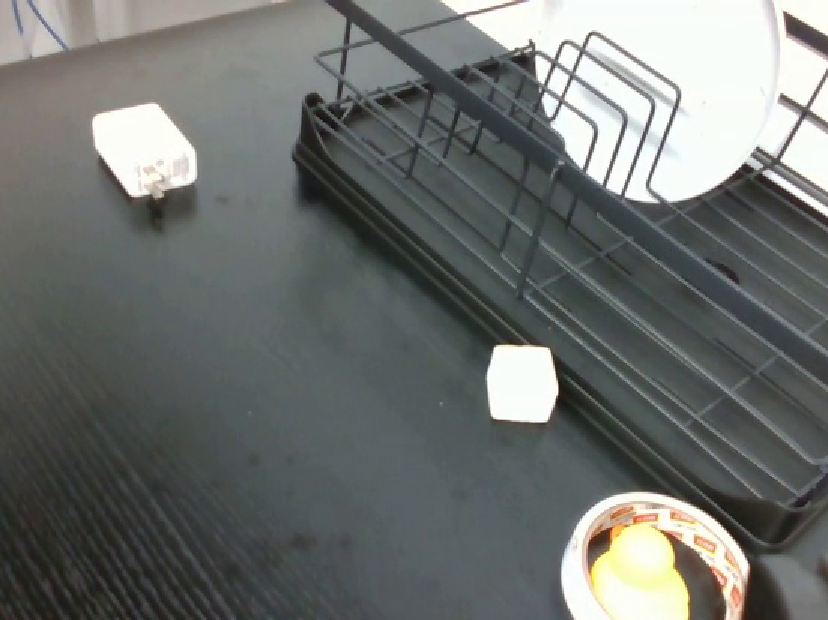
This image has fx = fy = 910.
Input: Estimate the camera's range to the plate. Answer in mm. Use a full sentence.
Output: The plate lies at roughly 679 millimetres from the camera.
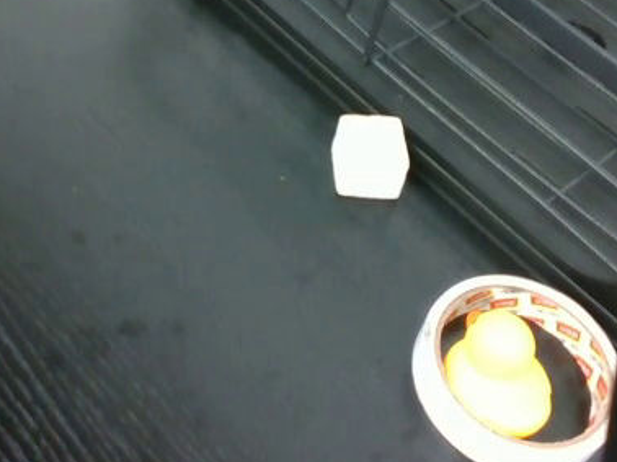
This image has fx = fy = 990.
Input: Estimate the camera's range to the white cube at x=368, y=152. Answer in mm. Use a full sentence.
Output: The white cube at x=368, y=152 lies at roughly 520 millimetres from the camera.
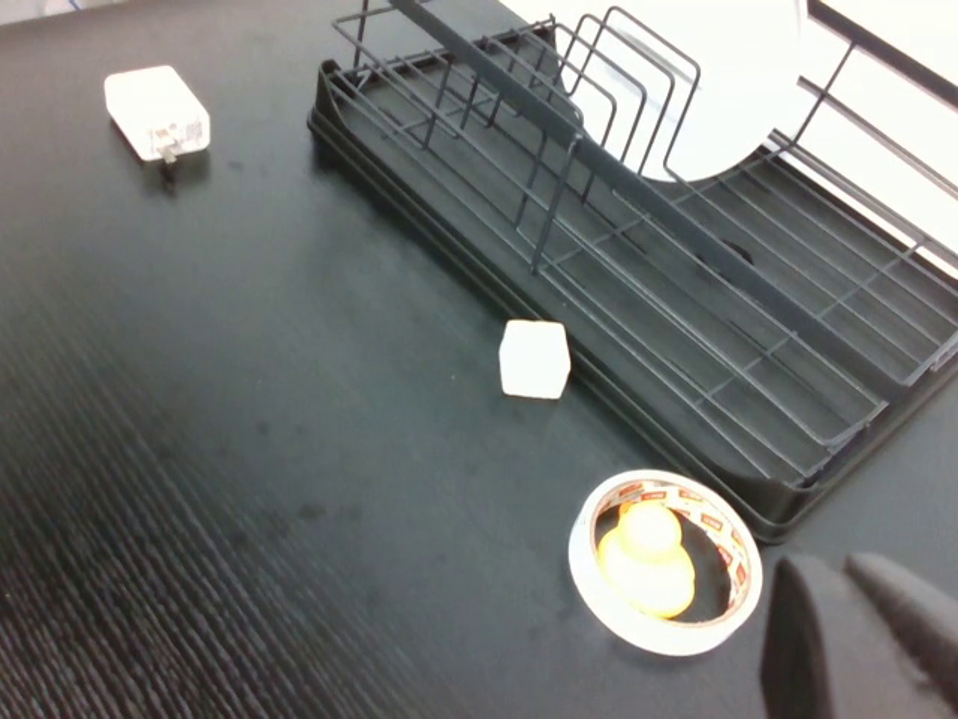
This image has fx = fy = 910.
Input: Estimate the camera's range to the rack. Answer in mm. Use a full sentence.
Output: The rack lies at roughly 605 millimetres from the camera.
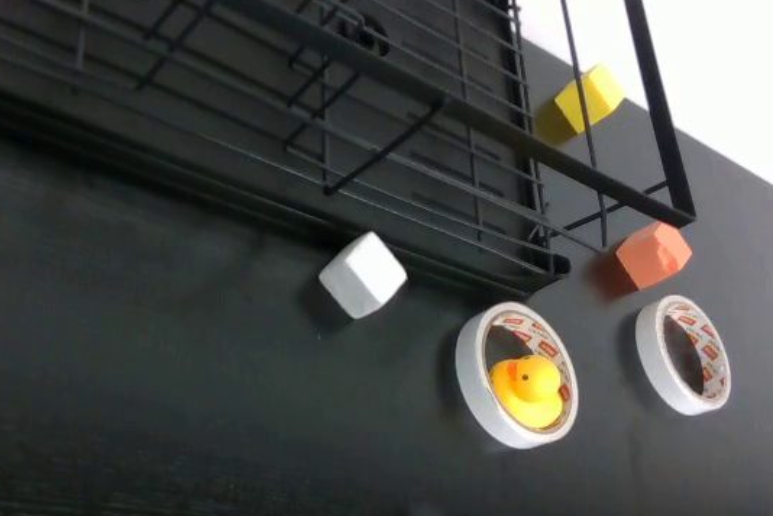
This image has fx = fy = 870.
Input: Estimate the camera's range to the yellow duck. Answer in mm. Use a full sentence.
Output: The yellow duck lies at roughly 547 millimetres from the camera.
